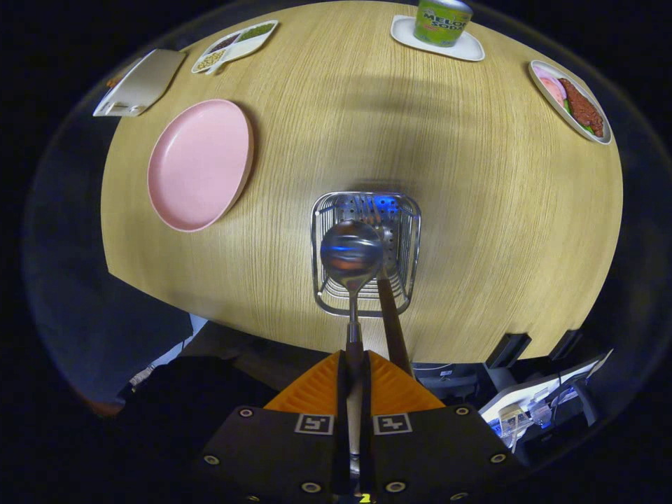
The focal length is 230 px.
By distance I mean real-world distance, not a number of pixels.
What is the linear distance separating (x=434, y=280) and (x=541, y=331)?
0.818 feet

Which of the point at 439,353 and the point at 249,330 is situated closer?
the point at 439,353

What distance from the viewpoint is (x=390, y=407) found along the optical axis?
7.3 centimetres

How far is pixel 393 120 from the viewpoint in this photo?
0.207m

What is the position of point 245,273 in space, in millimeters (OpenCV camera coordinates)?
(-129, 33, 307)

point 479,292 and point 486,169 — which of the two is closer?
point 486,169

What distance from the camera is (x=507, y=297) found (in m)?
0.244

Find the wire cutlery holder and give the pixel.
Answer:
(402, 239)

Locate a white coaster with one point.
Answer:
(470, 50)

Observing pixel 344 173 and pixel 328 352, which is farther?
pixel 328 352

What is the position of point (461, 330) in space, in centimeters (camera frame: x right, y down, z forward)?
(17.9, 12.9, 27.7)

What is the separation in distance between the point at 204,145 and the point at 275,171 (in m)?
0.128

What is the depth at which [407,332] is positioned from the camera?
0.966 feet

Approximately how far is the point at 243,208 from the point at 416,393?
286mm

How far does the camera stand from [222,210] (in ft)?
0.833

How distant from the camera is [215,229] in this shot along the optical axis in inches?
11.55

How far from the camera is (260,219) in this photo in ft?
0.907

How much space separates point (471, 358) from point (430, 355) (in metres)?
0.077

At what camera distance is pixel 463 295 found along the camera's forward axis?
25.9 cm
